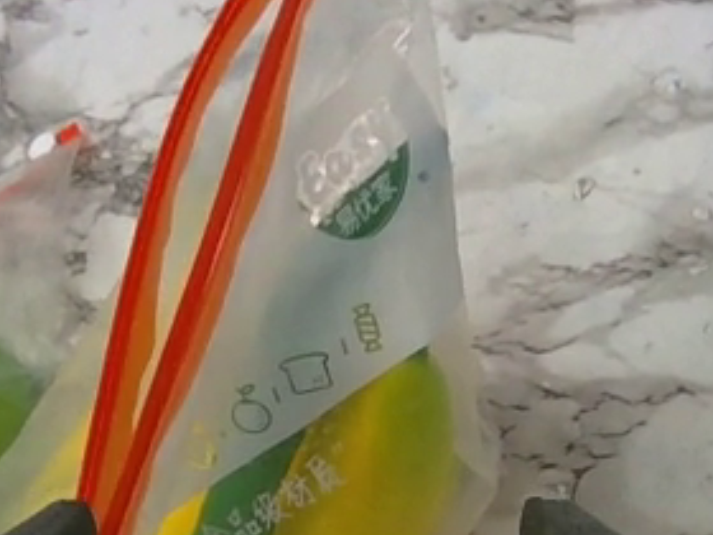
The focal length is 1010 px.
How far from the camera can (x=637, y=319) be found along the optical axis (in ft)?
1.042

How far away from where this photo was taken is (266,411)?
0.197 m

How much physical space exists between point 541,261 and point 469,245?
0.092ft

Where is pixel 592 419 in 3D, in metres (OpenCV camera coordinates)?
(0.073, 0.047, 0.310)

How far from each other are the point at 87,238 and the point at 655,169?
25.0 cm

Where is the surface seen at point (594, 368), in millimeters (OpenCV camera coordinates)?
(75, 32, 317)

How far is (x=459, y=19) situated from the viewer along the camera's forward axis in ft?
1.332

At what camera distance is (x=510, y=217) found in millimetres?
356

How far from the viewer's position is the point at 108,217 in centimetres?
45.6

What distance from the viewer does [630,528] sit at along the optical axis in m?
0.290

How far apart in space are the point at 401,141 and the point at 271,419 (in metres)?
0.060

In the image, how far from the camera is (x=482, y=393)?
1.087ft

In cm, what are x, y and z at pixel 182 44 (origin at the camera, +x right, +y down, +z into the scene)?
(-8.1, -10.2, 48.0)

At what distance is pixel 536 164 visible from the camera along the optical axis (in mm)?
360

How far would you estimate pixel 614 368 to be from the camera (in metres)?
0.313
